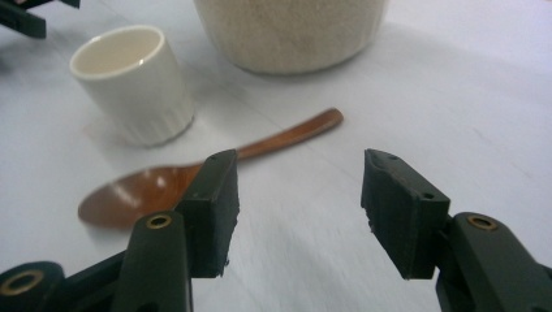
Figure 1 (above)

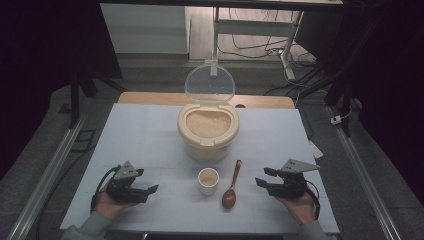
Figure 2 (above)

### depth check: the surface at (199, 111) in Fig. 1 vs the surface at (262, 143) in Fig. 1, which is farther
The surface at (199, 111) in Fig. 1.

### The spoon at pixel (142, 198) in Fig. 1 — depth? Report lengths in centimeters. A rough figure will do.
19 cm.

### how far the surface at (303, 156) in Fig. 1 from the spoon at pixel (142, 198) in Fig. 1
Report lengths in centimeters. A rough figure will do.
11 cm.

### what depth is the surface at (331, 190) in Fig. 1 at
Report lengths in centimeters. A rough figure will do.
18 cm.

